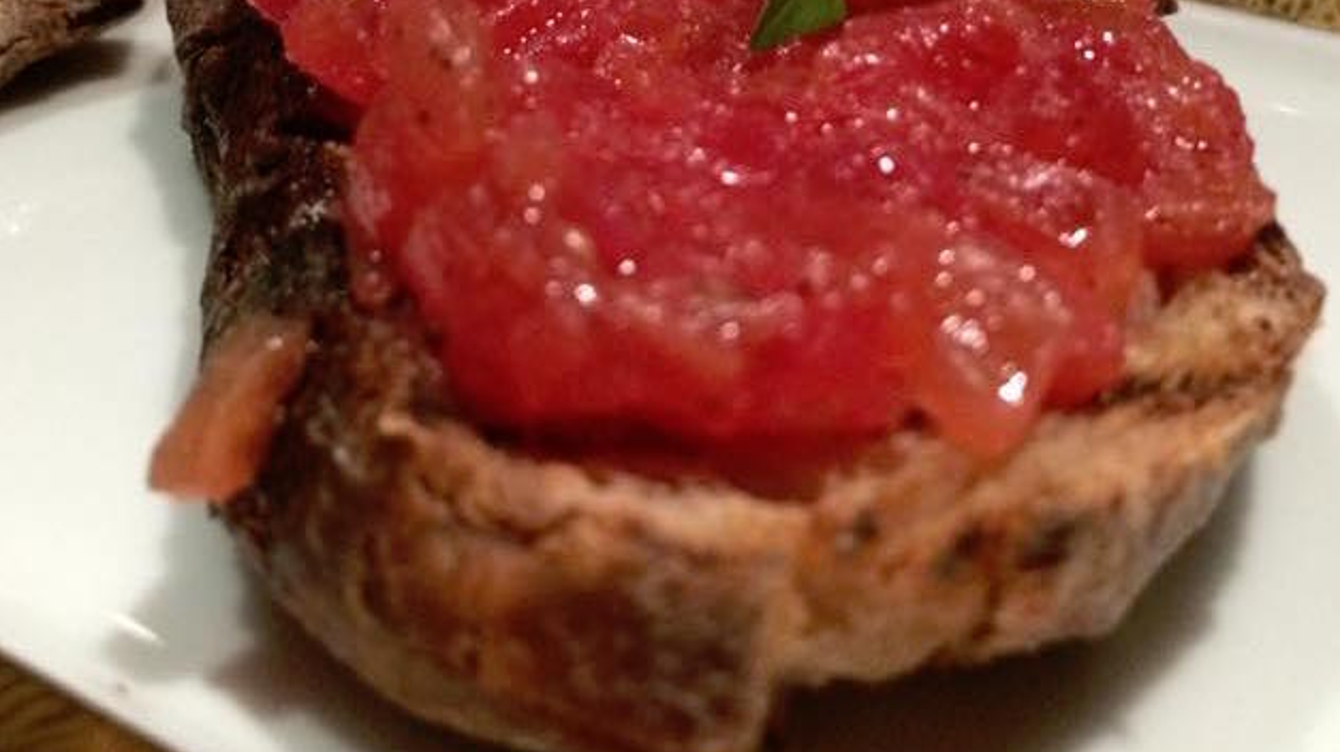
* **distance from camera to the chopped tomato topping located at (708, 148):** 20 cm
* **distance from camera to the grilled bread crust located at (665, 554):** 18 cm
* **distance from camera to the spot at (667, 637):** 18 cm
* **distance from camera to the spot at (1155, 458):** 19 cm
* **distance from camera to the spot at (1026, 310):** 19 cm
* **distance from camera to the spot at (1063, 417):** 19 cm
